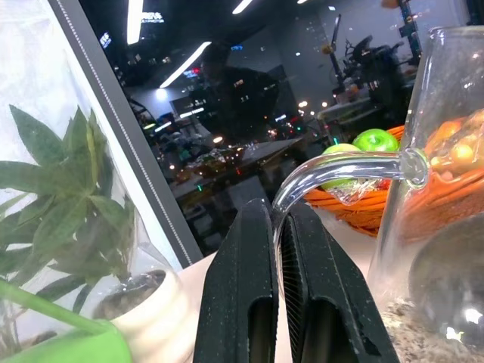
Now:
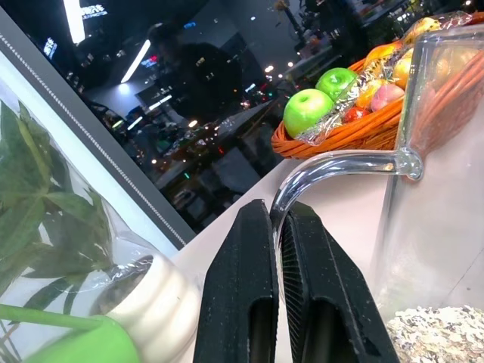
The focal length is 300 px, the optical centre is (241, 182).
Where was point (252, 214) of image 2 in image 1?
on the gripper
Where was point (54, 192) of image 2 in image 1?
[97, 195]
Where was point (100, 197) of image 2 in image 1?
[133, 207]
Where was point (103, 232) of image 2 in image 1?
[129, 241]
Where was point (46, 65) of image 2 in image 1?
[102, 61]
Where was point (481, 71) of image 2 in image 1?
out of view
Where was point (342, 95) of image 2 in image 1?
hidden
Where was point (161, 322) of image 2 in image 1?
[161, 339]
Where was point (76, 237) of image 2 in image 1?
[103, 240]
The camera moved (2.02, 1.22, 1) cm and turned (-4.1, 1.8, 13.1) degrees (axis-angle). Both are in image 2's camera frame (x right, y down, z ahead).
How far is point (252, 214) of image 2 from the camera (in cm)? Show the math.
Same point in image 1: it moves with the camera, so can't triangulate
Estimated depth: about 8.3 cm
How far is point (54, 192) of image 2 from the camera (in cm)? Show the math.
Same point in image 1: (97, 195)
Lens distortion: small
Corrected for the turn = (97, 195) rotated by (4.1, -1.8, -13.1) degrees = (90, 207)
Shift in x = 90 - 54 = 36 px
Pixels from centre = 90 - 241 = -151 px
Depth = (focal length * move right - pixels from centre * move ahead) / shift = (300 * 2.02 - (-151) * 1) / 36 = (606 - (-151)) / 36 = 757 / 36 = 21.0 cm
